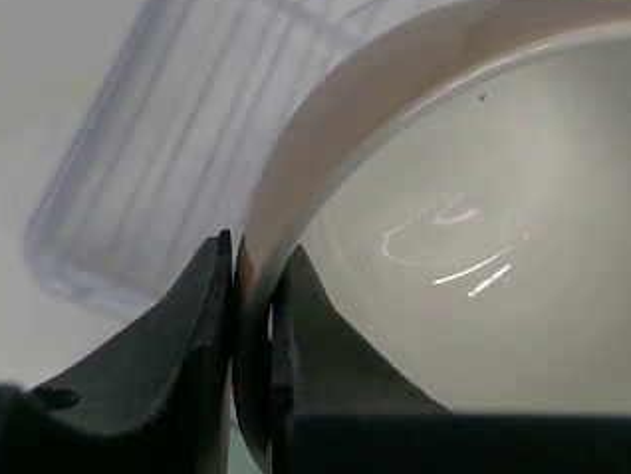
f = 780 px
From this vantage point, how far off is the surface at (578, 167) in m? Leave out the unit.
Answer: 0.180
how far is the surface at (578, 167) from the surface at (2, 340) in real life
Give it in m. Leave out the unit.
Answer: 0.293
Which is further into the scene, the surface at (514, 193) or the surface at (358, 88)?
Answer: surface at (514, 193)
The surface at (6, 64) or the surface at (312, 346): which one is nearer the camera?
Answer: surface at (312, 346)
does the surface at (2, 340) exceed 0.17m in distance from the camera
(Y/N)
Answer: Y
